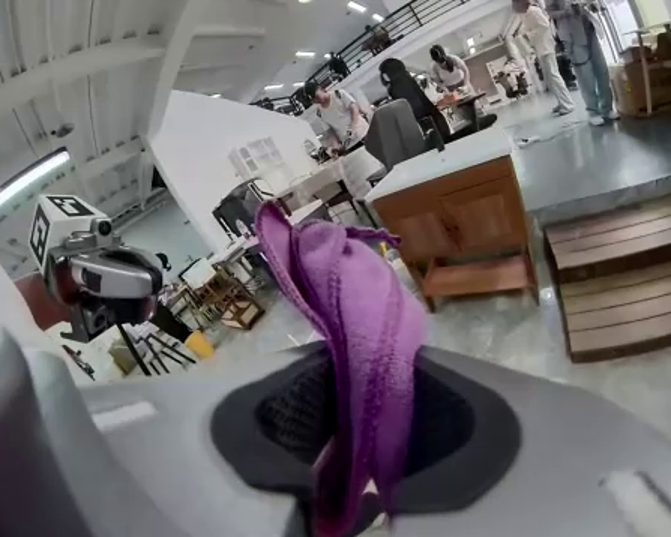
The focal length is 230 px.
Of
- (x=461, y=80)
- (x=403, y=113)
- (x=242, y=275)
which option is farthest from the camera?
(x=242, y=275)

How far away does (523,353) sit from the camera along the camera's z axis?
0.77m

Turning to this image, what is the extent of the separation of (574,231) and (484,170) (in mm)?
685

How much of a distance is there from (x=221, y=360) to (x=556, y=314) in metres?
2.78

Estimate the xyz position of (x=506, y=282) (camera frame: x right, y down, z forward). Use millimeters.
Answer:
(827, 98, 930)

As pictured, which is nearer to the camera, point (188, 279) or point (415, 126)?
point (415, 126)

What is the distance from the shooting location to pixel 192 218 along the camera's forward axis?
2.91 metres

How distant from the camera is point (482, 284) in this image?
3.367ft

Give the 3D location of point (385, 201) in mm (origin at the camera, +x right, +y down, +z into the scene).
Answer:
(215, -292, 945)

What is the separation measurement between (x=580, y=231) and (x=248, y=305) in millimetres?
2950

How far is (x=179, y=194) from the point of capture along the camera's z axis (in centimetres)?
274.3

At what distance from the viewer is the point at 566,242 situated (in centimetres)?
74.0

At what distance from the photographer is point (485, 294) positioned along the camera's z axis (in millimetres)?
1119

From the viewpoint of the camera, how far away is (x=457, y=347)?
3.348 feet

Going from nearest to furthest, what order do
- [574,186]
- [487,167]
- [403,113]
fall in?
[487,167], [574,186], [403,113]

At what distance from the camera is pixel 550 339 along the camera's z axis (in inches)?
28.26

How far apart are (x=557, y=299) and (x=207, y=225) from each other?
372.2cm

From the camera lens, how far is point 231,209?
9.645 feet

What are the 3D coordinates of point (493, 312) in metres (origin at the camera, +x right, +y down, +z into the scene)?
(0.804, 0.259, 1.015)

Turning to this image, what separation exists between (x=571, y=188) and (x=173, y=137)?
4.48 meters

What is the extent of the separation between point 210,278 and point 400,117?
2.33 m

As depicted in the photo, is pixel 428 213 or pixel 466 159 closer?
pixel 466 159

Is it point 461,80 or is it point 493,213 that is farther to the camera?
point 461,80
